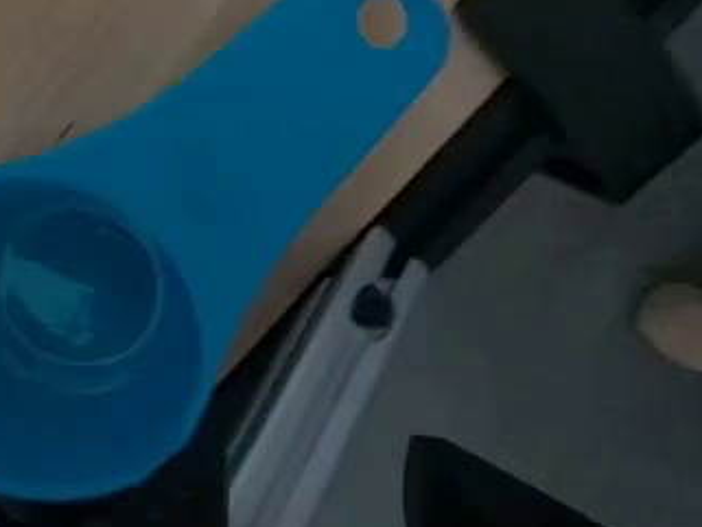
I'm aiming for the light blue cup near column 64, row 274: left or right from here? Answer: Left
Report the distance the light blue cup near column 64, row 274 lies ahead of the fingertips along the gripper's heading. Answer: 2.8in
